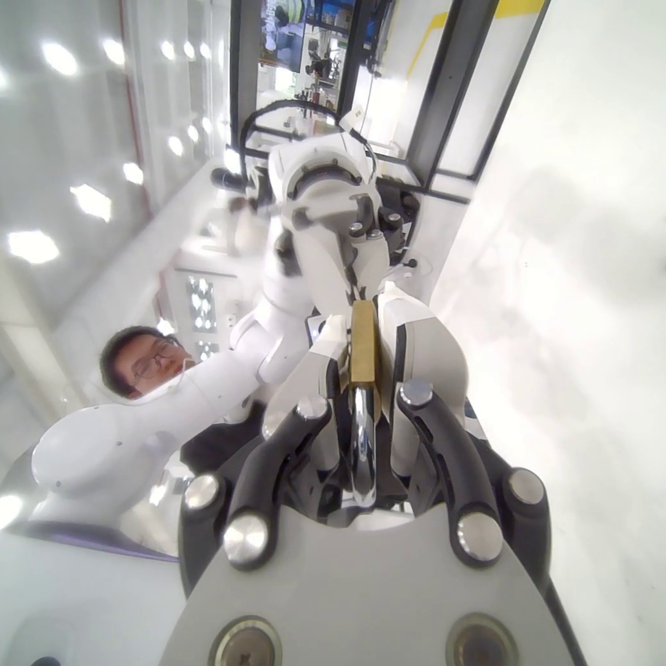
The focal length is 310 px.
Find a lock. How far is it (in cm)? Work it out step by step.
Pixel: (361, 363)
Edges: (364, 300), (364, 507)
Apparent size = 507 - 300 = 207 px
True size ≈ 6.8 cm
Depth = focal length * true size / apparent size = 310 * 6.8 / 207 = 10.2 cm
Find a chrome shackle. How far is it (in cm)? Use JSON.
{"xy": [361, 437], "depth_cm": 9.8}
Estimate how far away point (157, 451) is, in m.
0.417
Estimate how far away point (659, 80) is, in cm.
20.3
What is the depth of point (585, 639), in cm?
22.0
